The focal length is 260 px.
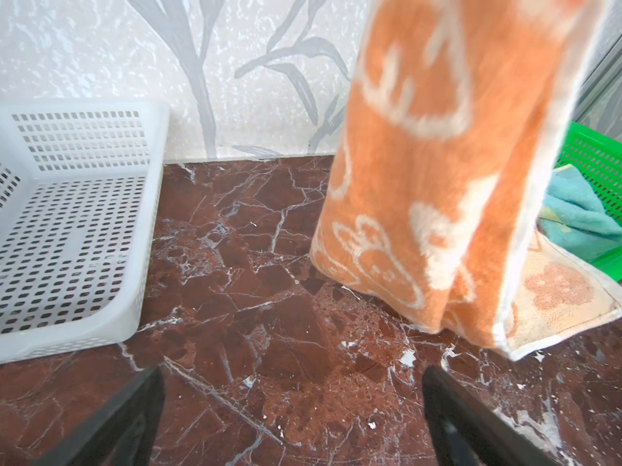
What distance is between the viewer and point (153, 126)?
1.280 ft

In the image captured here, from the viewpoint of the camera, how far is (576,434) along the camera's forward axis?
0.907 ft

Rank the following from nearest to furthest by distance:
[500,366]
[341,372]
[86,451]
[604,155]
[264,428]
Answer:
[86,451] → [264,428] → [341,372] → [500,366] → [604,155]

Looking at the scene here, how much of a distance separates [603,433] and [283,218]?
412 mm

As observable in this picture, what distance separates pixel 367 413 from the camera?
0.260 meters

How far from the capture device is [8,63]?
0.333m

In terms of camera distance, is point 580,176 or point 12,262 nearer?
point 12,262

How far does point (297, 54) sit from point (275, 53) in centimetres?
3.8

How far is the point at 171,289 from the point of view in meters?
0.309

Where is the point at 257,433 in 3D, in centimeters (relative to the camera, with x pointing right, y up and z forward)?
(-4.9, -17.1, 23.6)

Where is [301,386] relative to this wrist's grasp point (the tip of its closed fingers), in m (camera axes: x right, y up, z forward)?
(-0.003, -0.095, 0.172)

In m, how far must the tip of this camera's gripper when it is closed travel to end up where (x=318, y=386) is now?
0.199

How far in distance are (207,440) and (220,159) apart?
43.3 cm

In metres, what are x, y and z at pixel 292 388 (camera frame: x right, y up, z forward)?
(-0.020, -0.146, 0.264)

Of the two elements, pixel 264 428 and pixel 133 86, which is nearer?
pixel 264 428

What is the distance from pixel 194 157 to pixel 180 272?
0.263 m

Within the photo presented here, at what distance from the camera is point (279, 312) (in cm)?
31.1

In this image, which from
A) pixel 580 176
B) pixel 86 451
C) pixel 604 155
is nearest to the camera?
pixel 86 451

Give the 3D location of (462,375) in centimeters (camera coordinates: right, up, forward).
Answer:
(16.2, -14.4, 29.6)

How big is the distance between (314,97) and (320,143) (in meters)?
0.090

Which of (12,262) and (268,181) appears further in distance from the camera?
(268,181)

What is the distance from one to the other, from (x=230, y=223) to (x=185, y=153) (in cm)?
20.8

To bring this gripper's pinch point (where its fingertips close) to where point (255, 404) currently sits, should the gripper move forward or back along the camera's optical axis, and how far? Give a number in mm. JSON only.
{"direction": "forward", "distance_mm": 156}

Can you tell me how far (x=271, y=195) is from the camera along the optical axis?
437 mm

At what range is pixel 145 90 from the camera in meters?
0.402

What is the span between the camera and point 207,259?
34.2 cm

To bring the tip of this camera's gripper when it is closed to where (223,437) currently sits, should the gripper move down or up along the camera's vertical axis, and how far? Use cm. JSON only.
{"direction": "down", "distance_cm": 12.1}
